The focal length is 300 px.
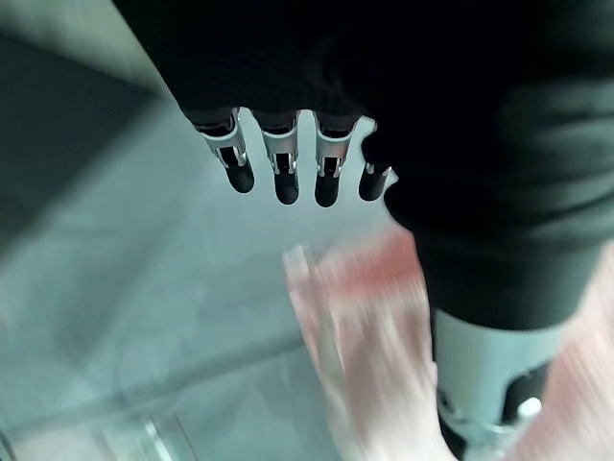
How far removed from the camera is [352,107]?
0.069 metres

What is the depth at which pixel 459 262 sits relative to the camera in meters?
0.063

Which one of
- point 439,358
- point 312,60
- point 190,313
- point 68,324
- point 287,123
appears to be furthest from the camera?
point 68,324

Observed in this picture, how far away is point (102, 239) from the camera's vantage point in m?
0.319

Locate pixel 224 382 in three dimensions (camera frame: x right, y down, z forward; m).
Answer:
(-0.087, 0.132, 0.293)

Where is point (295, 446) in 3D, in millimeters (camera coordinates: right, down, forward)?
(-16, 183, 275)

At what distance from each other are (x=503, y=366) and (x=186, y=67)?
0.351 feet

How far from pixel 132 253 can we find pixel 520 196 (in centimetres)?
33.8

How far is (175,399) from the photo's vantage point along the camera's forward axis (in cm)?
32.0

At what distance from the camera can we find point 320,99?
0.249 ft

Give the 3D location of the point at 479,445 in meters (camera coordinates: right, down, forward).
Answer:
(0.051, 0.061, 0.092)

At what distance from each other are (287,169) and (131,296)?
260 millimetres

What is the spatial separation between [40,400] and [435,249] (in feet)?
1.856

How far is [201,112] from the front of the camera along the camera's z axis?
0.319ft

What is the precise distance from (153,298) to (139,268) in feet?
0.110

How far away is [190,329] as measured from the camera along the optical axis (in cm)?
29.7

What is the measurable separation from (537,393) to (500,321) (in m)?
0.032

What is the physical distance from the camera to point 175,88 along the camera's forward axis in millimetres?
82

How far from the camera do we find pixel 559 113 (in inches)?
1.72

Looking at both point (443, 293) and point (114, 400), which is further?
point (114, 400)

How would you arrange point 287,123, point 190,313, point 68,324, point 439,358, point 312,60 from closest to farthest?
point 312,60 → point 439,358 → point 287,123 → point 190,313 → point 68,324

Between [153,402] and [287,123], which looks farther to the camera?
[153,402]

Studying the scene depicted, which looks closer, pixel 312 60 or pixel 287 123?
pixel 312 60
